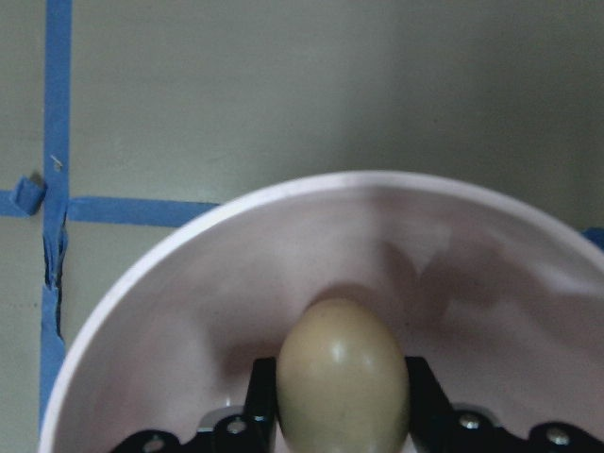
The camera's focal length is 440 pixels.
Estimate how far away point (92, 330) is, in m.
0.09
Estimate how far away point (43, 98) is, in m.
0.16
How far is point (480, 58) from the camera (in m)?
0.15
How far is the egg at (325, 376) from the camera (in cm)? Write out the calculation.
Actual size ≈ 4.0 cm
Opposite edges: (276, 376), (408, 376)
Size in the image = 408 - 276 = 132 px
Depth = focal length × actual size / size in the image = 440 × 4.0 / 132 = 13.3 cm
